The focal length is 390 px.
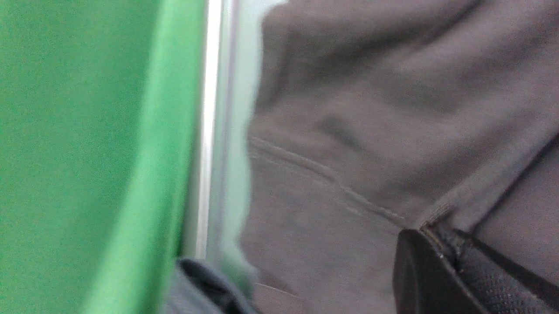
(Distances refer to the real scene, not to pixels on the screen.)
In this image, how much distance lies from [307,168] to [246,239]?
0.154ft

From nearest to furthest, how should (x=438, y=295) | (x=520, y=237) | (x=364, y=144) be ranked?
(x=438, y=295) → (x=520, y=237) → (x=364, y=144)

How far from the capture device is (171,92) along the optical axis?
0.19m

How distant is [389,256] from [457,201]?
0.103 feet

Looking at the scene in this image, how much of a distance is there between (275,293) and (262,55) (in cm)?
10.2

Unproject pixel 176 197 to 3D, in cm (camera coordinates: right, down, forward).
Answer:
(-5.4, 1.9, 20.4)

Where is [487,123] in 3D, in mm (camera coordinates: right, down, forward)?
(58, -11, 112)

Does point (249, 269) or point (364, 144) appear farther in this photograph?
point (249, 269)

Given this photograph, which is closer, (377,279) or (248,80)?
(377,279)

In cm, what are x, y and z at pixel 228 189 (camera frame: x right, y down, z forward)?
(-2.4, 1.3, 18.4)

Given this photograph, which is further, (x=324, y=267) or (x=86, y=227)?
(x=86, y=227)

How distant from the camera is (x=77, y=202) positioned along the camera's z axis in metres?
0.18

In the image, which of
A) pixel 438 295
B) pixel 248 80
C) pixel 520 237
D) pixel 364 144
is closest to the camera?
pixel 438 295

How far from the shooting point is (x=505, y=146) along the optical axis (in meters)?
0.11

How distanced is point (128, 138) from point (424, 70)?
136mm

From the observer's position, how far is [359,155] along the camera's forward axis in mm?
138

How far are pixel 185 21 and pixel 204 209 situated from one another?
3.61 inches

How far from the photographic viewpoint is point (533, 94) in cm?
10.5

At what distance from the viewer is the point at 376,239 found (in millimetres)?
140

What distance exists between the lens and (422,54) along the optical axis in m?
0.12

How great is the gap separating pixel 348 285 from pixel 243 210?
0.06 metres

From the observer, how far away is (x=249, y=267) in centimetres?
18.2

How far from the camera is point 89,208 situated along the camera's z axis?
186mm
